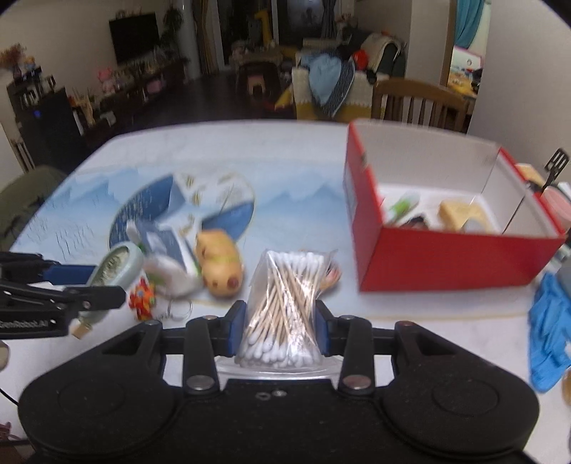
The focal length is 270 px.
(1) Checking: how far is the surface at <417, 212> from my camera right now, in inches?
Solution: About 14.4 inches.
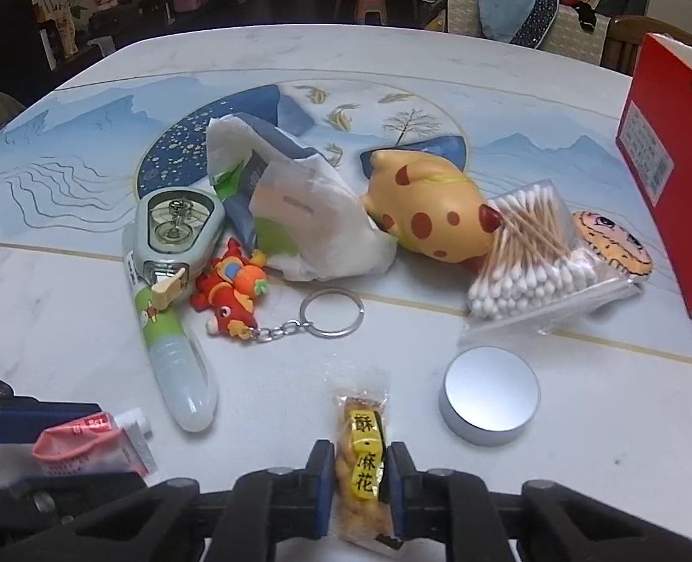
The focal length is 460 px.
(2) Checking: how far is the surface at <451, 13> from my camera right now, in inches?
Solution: About 63.8 inches.
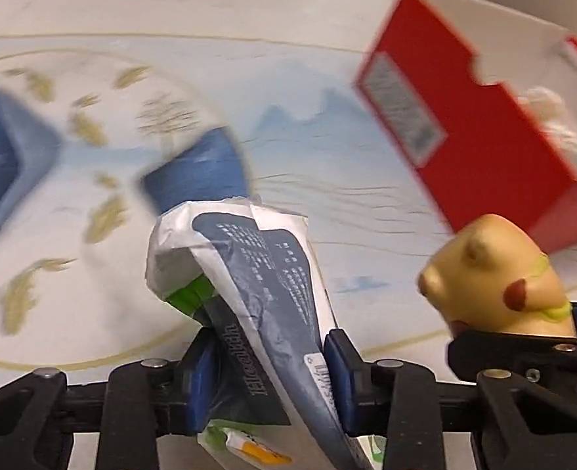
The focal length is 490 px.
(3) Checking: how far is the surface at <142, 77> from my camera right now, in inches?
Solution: About 13.5 inches.
